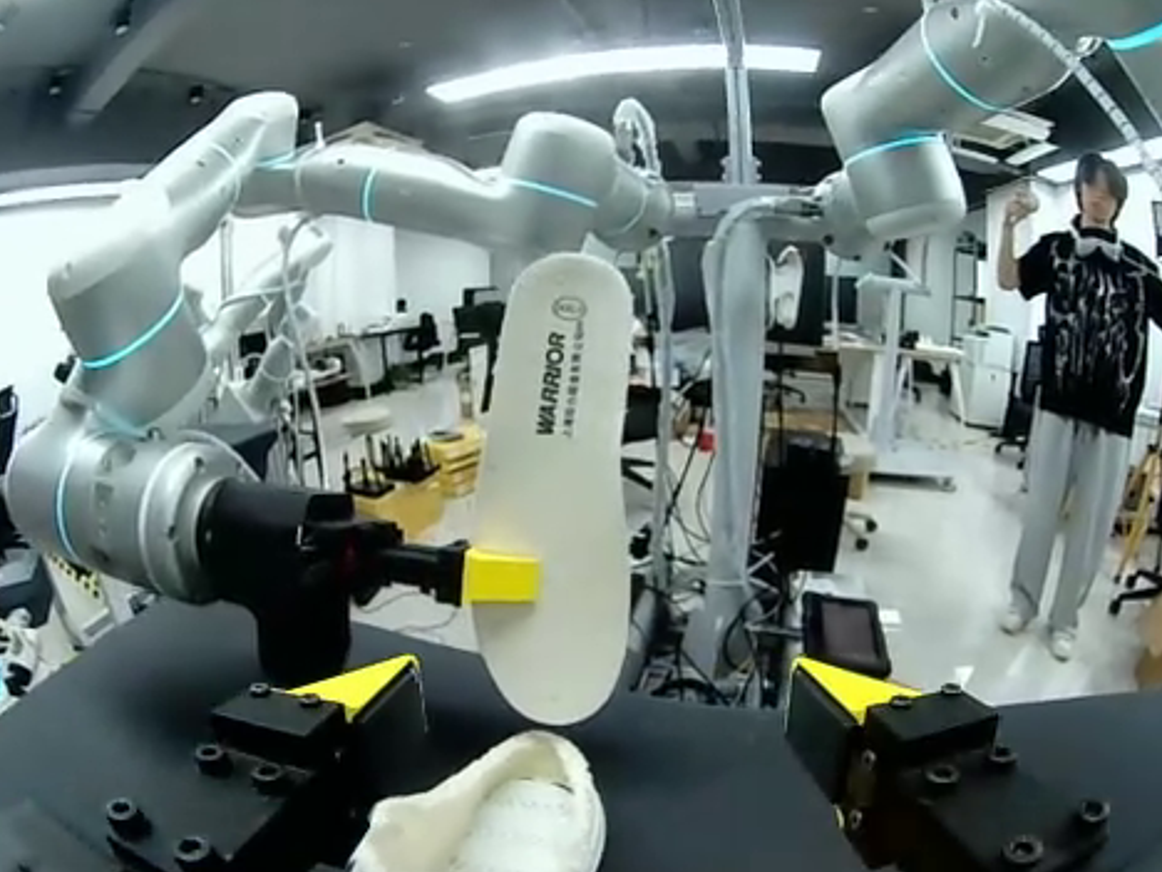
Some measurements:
Is the insole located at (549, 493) over 10 cm wide?
[A] Yes
[B] No
-> B
In the image, is the shoe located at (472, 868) up or down from the insole?
[A] up
[B] down
-> B
